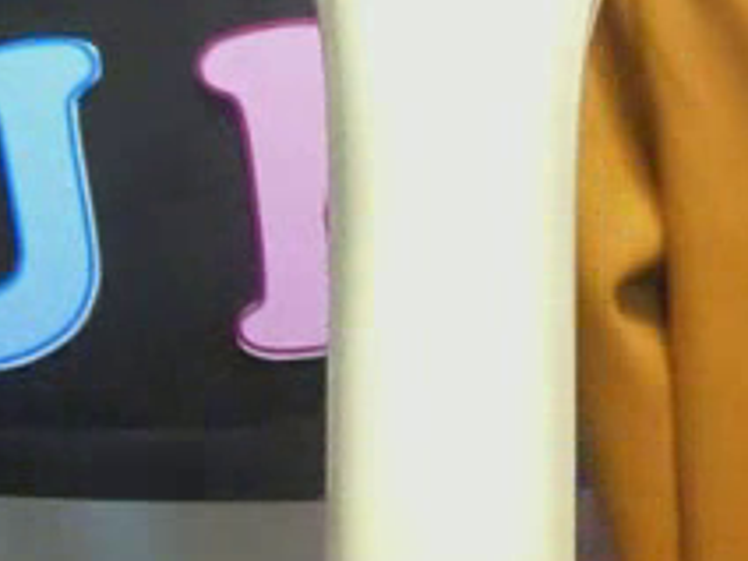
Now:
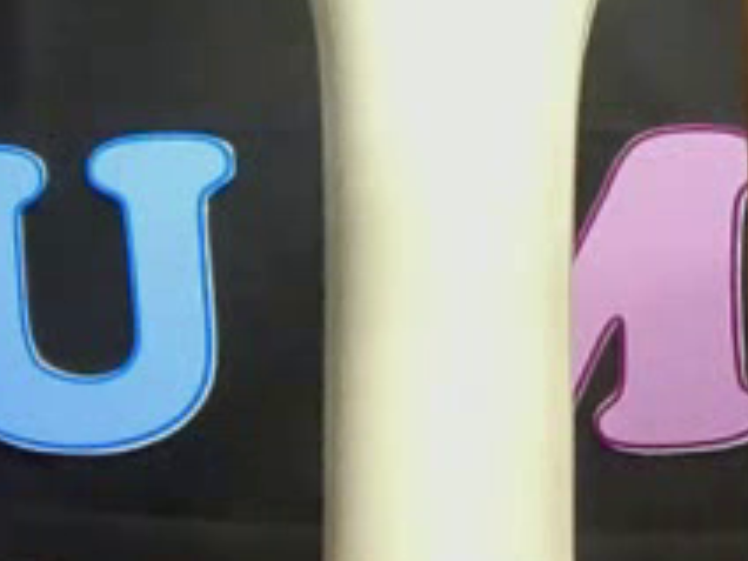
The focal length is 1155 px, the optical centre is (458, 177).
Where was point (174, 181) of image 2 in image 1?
[43, 87]
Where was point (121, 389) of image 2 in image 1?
[9, 302]
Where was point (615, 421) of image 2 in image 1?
hidden
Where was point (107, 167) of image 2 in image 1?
out of view
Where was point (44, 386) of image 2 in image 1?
out of view
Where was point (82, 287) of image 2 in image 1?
out of view
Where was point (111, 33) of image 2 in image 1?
out of view
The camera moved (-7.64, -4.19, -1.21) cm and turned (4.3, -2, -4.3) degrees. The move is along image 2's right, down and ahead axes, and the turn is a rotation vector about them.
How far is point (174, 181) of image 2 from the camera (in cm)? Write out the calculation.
Match in image 1: (43, 87)
Lens distortion: too large to triangulate
Estimated depth ~ 100.0 cm
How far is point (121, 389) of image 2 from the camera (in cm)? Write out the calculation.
Match in image 1: (9, 302)
Lens distortion: too large to triangulate
Estimated depth ~ 100.1 cm
